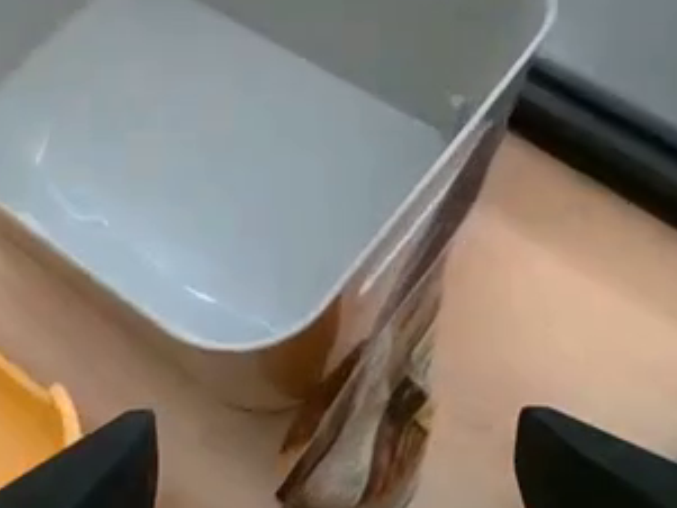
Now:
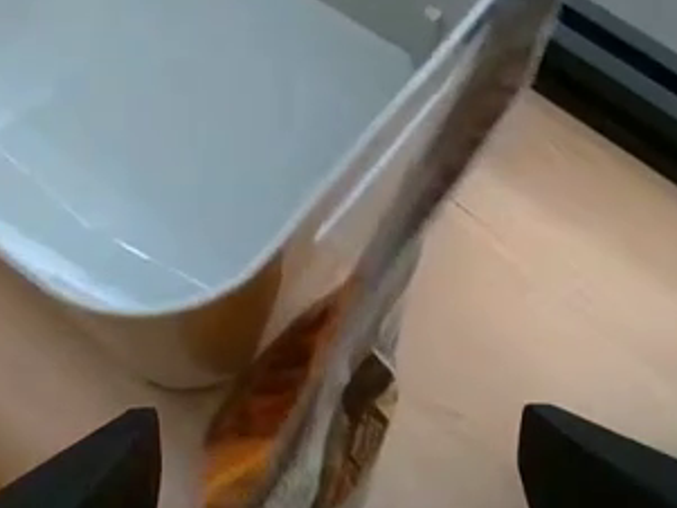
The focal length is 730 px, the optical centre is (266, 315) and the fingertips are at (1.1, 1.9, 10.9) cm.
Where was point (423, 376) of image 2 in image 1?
[457, 396]
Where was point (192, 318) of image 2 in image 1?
[267, 354]
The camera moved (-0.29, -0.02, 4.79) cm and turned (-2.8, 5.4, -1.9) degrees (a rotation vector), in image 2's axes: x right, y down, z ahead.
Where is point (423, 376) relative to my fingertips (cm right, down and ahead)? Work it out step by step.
Same point in image 1: (457, 396)
Lens distortion: small
With the camera's turn undone = (457, 396) rotated by (2.8, -5.4, 1.9) degrees = (382, 364)
Disparity in x = 382 - 423 = -41 px
Pixels from centre = 382 - 266 = 116 px
Depth = (focal length · move right - pixels from centre · move ahead) / disparity = (730 · (-0.29) - 116 · 4.79) / (-41) = (-211.7 - 555.64) / (-41) = -767.34 / (-41) = 18.7 cm
Right of the camera = (x - centre x) · depth / focal length = (423 - 266) · 18.7 / 730 = 4.0 cm
Down from the camera = (y - centre y) · depth / focal length = (376 - 315) · 18.7 / 730 = 1.6 cm
From the fingertips = (right, down, depth) - fingertips = (4.0, 1.6, 18.7) - (1.1, 1.9, 10.9) = (2.9, -0.3, 7.8) cm
If I closed now, would that point be between the fingertips? no
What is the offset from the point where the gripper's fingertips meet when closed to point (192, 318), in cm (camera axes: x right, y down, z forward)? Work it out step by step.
Same point in image 1: (267, 354)
Lens distortion: small
With the camera's turn undone = (267, 354) rotated by (2.8, -5.4, 1.9) degrees = (197, 317)
Disparity in x = 197 - 192 = 5 px, too small to triangulate
Depth by eye ≈ 12.2 cm
Right of the camera = (x - centre x) · depth / focal length = (192 - 266) · 12.2 / 730 = -1.2 cm
Down from the camera = (y - centre y) · depth / focal length = (318 - 315) · 12.2 / 730 = 0.1 cm
From the fingertips = (right, down, depth) - fingertips = (-1.2, 0.1, 12.2) - (1.1, 1.9, 10.9) = (-2.3, -1.8, 1.3) cm
If I closed now, would that point be between the fingertips? no
